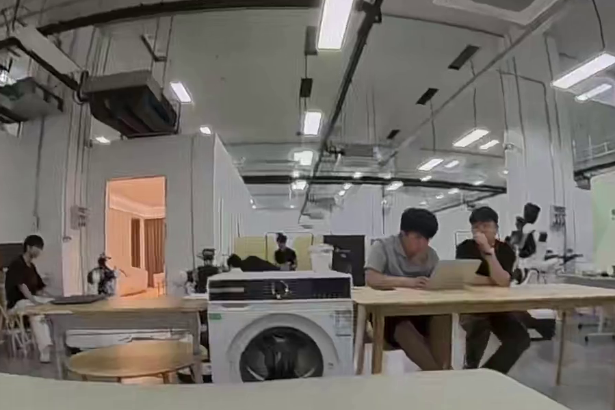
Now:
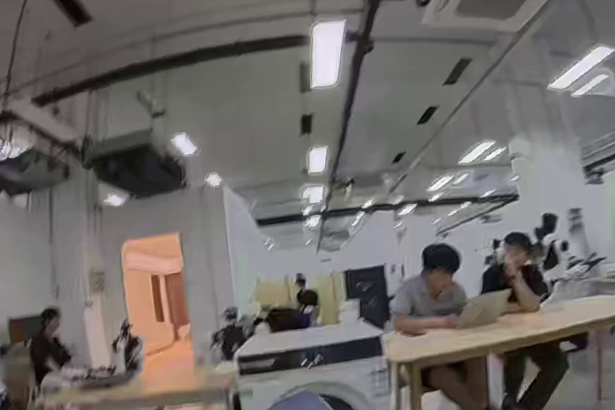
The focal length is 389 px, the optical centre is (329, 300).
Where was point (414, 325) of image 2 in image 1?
[385, 282]
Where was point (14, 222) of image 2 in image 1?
[2, 149]
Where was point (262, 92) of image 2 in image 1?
[265, 50]
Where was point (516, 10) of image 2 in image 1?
[527, 4]
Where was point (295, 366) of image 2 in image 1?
[264, 296]
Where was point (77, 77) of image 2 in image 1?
[84, 11]
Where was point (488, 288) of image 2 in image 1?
[460, 256]
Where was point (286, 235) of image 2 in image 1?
[272, 196]
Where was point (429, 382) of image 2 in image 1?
[393, 338]
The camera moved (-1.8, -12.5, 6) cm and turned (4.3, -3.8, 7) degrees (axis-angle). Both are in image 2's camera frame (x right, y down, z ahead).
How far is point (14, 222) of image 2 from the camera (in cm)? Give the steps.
Match in image 1: (2, 149)
Lens distortion: too large to triangulate
Depth by eye ≈ 469.4 cm
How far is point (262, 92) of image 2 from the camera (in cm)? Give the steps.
Match in image 1: (265, 50)
Lens distortion: too large to triangulate
Depth by eye ≈ 720.1 cm
